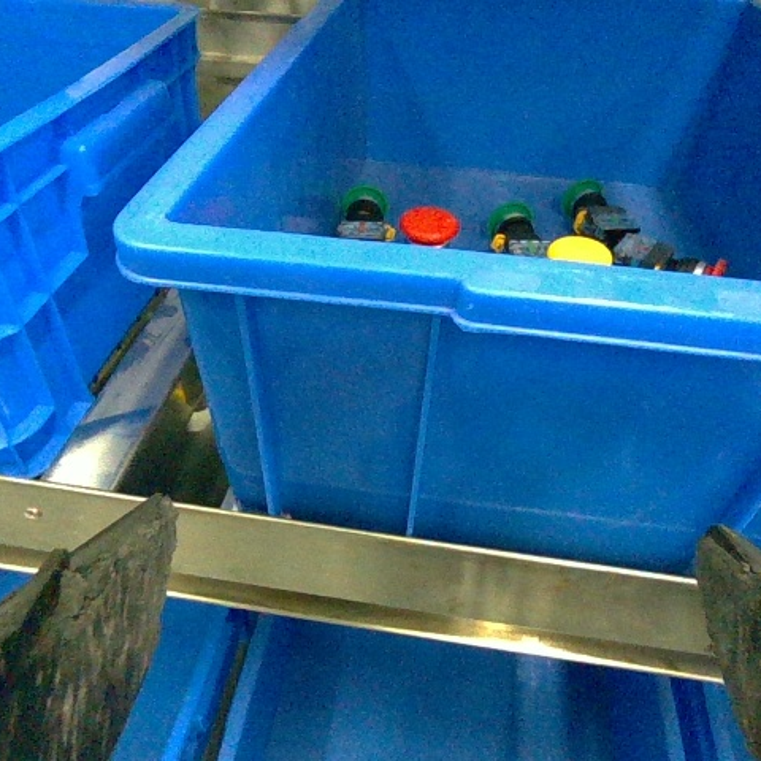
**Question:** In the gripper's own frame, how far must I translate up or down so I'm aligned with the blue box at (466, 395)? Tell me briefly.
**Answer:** The gripper should go 45 mm down.

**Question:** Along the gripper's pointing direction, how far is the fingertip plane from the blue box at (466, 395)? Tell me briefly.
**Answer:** Estimated 118 mm.

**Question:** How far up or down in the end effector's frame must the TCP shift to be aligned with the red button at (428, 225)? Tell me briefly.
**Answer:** Shift 61 mm down.

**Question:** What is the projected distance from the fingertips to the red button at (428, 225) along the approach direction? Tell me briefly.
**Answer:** 396 mm along the approach axis.

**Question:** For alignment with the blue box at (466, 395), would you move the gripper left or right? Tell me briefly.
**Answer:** Confirmed: right.

